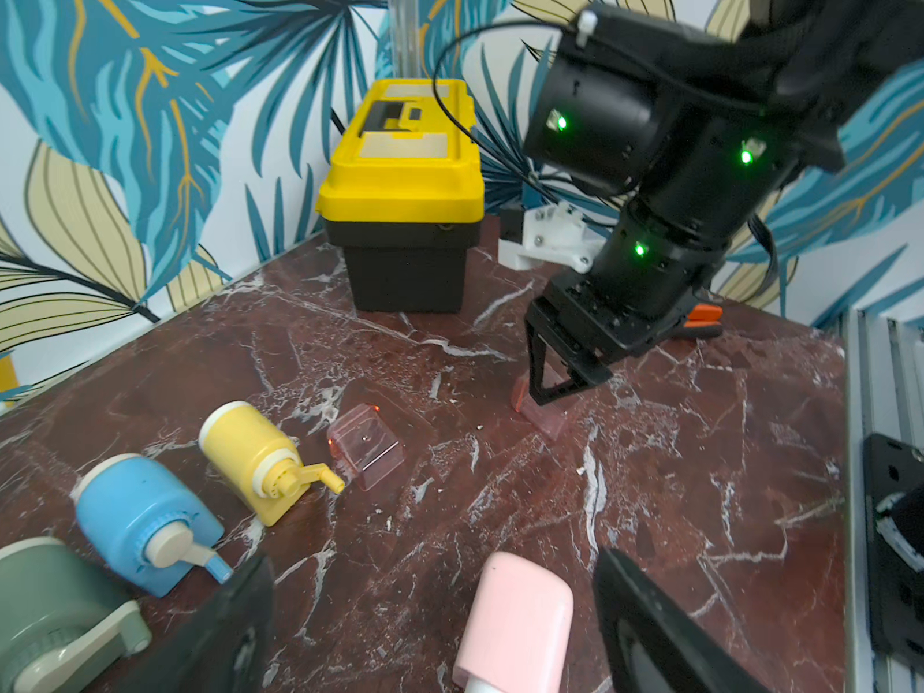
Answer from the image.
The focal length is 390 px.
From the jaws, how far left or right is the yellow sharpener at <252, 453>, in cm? It comes to 13.2 centimetres left.
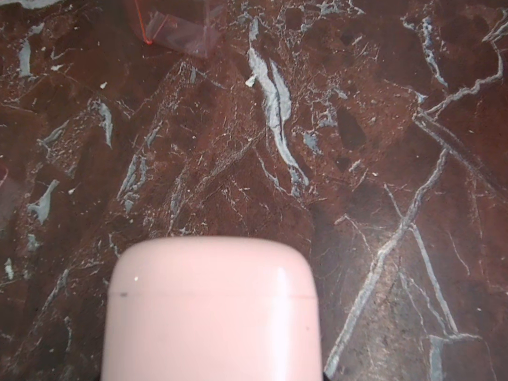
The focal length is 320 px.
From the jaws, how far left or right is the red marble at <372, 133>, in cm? It comes to 9.9 centimetres right.
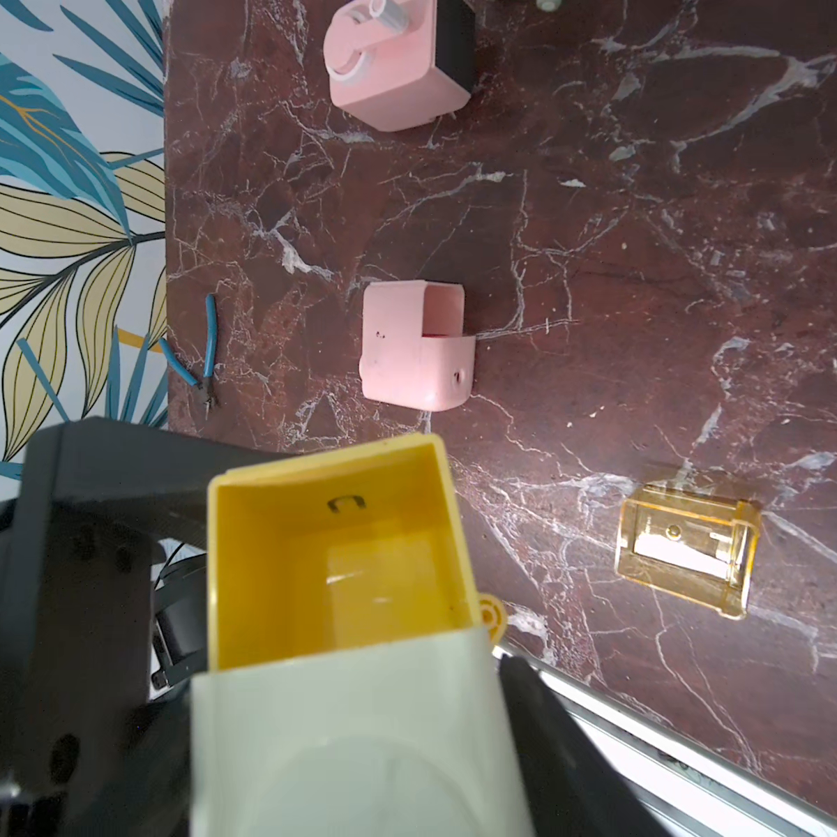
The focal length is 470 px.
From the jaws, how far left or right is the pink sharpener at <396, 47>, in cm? It comes to 1.9 centimetres right.
